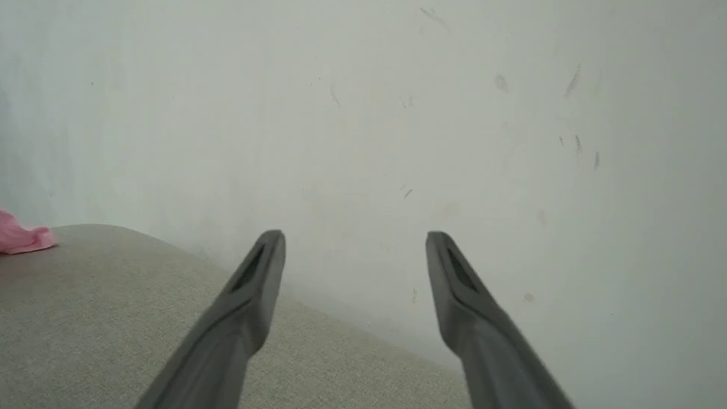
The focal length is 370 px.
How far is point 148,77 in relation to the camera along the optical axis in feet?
2.217

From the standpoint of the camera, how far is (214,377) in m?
0.070

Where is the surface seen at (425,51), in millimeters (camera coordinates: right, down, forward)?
(66, -163, 393)

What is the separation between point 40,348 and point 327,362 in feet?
0.718

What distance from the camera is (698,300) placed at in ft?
1.031

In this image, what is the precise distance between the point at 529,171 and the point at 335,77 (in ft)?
0.833

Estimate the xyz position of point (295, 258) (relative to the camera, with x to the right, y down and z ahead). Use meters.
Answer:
(-0.104, 0.082, 0.567)

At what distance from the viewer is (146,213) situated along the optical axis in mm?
780

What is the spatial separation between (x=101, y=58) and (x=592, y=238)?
931 mm

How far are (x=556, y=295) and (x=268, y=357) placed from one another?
0.928 ft

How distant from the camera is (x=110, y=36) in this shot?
720mm

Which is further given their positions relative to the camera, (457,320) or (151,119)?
(151,119)

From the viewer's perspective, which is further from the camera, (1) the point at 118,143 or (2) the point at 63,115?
(2) the point at 63,115

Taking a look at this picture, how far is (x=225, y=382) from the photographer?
0.236 feet

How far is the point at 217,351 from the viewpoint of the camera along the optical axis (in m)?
0.074

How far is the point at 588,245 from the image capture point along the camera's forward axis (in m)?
0.351

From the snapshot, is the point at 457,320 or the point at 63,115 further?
the point at 63,115
